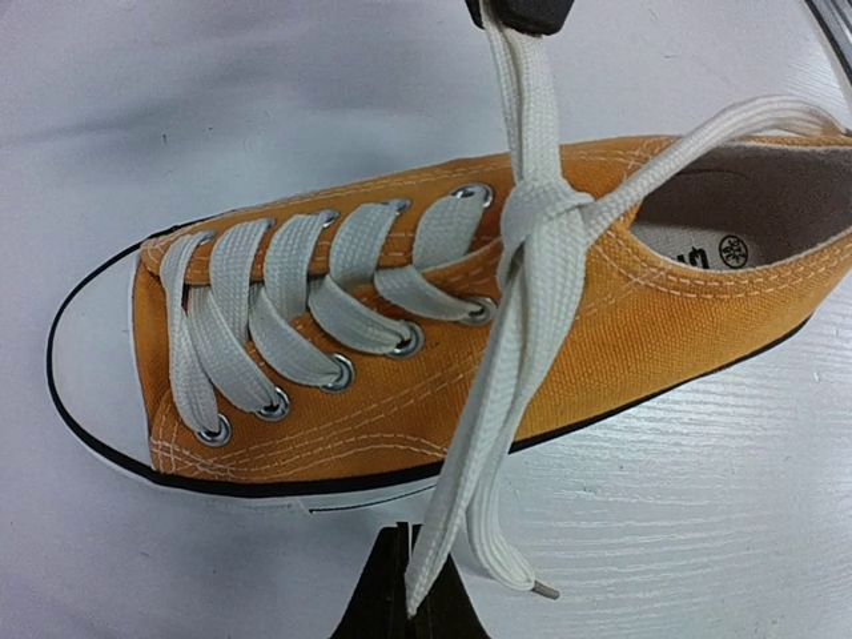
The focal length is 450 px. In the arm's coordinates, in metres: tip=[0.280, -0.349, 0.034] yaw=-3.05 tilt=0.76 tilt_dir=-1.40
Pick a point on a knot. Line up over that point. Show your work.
Knot: pixel (537, 203)
Going straight down, the gripper lands at: (423, 520)
Offset right in the image ≈ 0.021 m
Offset up in the image ≈ 0.056 m
Image right, in the arm's axes = (cos(yaw), sin(yaw)) = (cos(-3.05), sin(-3.05)) = (-0.996, -0.091)
Image up, in the arm's axes = (-sin(yaw), cos(yaw)) = (0.091, -0.996)
Move = offset right × image right + offset up × image up = 0.021 × (-0.996, -0.091) + 0.056 × (0.091, -0.996) = (-0.016, -0.058) m
Target = tip + move = (0.280, -0.349) + (-0.016, -0.058) = (0.264, -0.407) m
Length of the move = √((-0.016)² + (-0.058)²) = 0.060 m
Lined up already (within 0.02 m)? 0.060 ≥ 0.02, so no
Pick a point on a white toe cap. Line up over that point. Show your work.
White toe cap: pixel (93, 358)
Going straight down, the gripper lands at: (423, 520)
Offset right in the image ≈ -0.084 m
Offset up in the image ≈ 0.039 m
Image right, in the arm's axes = (cos(yaw), sin(yaw)) = (cos(-3.05), sin(-3.05)) = (-0.996, -0.091)
Image up, in the arm's axes = (-sin(yaw), cos(yaw)) = (0.091, -0.996)
Move = offset right × image right + offset up × image up = -0.084 × (-0.996, -0.091) + 0.039 × (0.091, -0.996) = (0.087, -0.031) m
Target = tip + move = (0.280, -0.349) + (0.087, -0.031) = (0.367, -0.380) m
Length of the move = √(0.087² + (-0.031)²) = 0.092 m
Lined up already (within 0.02 m)? 0.092 ≥ 0.02, so no
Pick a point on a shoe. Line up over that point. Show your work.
Shoe: pixel (285, 349)
Going straight down, the gripper lands at: (423, 520)
Offset right in the image ≈ -0.026 m
Offset up in the image ≈ 0.041 m
Image right, in the arm's axes = (cos(yaw), sin(yaw)) = (cos(-3.05), sin(-3.05)) = (-0.996, -0.091)
Image up, in the arm's axes = (-sin(yaw), cos(yaw)) = (0.091, -0.996)
Move = offset right × image right + offset up × image up = -0.026 × (-0.996, -0.091) + 0.041 × (0.091, -0.996) = (0.030, -0.038) m
Target = tip + move = (0.280, -0.349) + (0.030, -0.038) = (0.310, -0.387) m
Length of the move = √(0.030² + (-0.038)²) = 0.048 m
Lined up already (within 0.02 m)? 0.048 ≥ 0.02, so no
